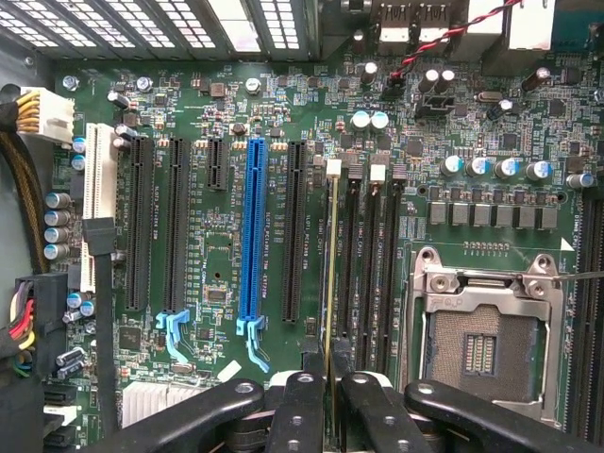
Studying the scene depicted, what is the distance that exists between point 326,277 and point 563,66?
156 mm

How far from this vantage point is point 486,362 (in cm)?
18.2

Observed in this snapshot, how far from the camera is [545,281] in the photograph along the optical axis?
17.9 centimetres

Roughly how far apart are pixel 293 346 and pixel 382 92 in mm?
137

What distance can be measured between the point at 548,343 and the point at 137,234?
0.212 metres

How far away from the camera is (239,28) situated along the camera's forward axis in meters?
0.162

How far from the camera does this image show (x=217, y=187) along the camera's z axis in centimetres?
18.6

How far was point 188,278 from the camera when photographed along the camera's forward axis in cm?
19.8

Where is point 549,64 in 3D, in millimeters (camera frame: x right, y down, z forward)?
(122, -82, 180)

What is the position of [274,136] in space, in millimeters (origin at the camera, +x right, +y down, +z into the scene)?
(-14, -49, 191)

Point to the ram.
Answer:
(330, 284)

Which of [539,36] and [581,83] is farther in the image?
[581,83]

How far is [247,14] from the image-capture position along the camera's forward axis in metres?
0.150

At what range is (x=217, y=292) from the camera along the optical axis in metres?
0.196

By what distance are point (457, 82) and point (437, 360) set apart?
139 mm

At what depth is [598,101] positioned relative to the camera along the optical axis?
0.178 meters

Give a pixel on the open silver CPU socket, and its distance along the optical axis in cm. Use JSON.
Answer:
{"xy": [485, 341], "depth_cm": 18.3}

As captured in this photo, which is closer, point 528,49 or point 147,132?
point 528,49
